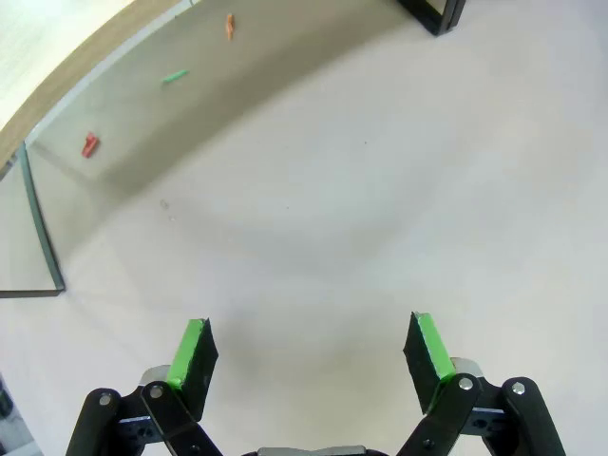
The depth at the spot at [298, 391] is twenty-three centimetres.
From the lens, the spot at [302, 308] is about twenty-four centimetres away.
The Euclidean distance from the spot at [289, 224] to the spot at [298, 391] measures twelve centimetres.
